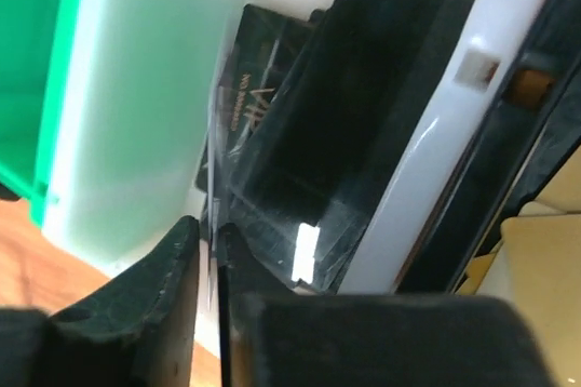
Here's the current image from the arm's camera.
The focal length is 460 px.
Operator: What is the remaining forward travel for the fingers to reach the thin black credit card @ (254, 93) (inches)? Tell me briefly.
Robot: Approximately 2.6 in.
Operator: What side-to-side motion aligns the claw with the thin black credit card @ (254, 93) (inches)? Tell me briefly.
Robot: It's 0.7 in to the right.
